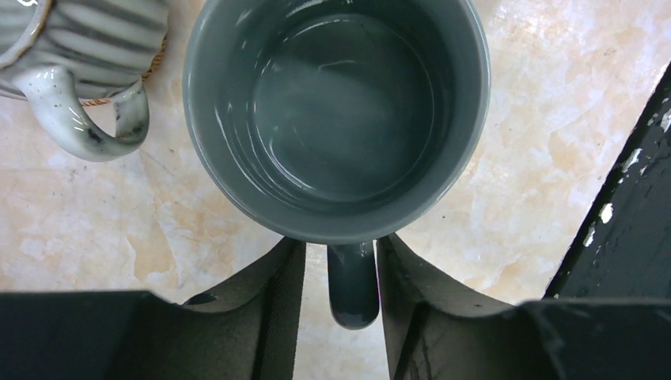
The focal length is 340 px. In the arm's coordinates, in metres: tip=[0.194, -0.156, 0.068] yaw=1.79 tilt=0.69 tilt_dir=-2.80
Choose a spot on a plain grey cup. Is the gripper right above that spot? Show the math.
Plain grey cup: pixel (336, 86)
Spot straight below the gripper: (341, 234)
Error right in the image: about -0.003 m
Error up in the image: about 0.063 m
Image right, in the arm's axes = (cos(yaw), sin(yaw)) = (cos(1.79), sin(1.79)) = (-0.217, 0.976)
Image up, in the arm's axes = (-sin(yaw), cos(yaw)) = (-0.976, -0.217)
Move = error right * image right + error up * image up = -0.003 * (-0.217, 0.976) + 0.063 * (-0.976, -0.217) = (-0.061, -0.017) m
Target = tip + move = (0.194, -0.156) + (-0.061, -0.017) = (0.133, -0.173) m
Distance to move = sqrt((-0.061)^2 + (-0.017)^2) = 0.063 m
Lined up (within 0.02 m)? 0.063 >= 0.02, so no
